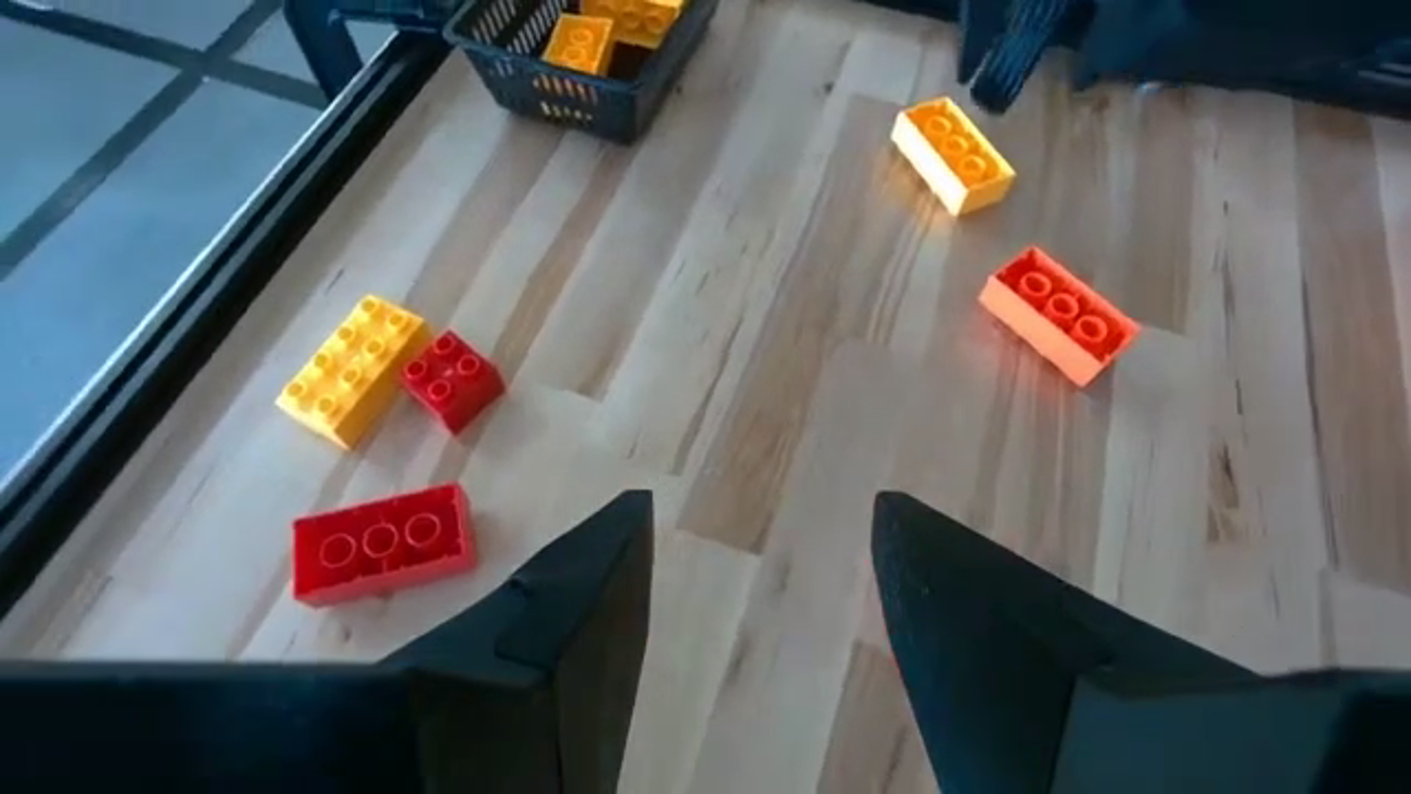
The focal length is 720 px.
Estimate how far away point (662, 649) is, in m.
0.280
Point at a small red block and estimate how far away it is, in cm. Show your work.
Pixel: (453, 376)
Opposite edges: (424, 348), (481, 409)
Size in pixels = sqrt((481 - 424)^2 + (409 - 348)^2) = 83 px
Physical size ≈ 3.8 cm
Depth = focal length * physical size / size in pixels = 720 * 3.8 / 83 = 33.0 cm
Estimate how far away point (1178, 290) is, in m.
0.365
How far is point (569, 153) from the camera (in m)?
0.406
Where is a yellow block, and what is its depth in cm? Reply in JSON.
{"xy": [349, 367], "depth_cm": 31.2}
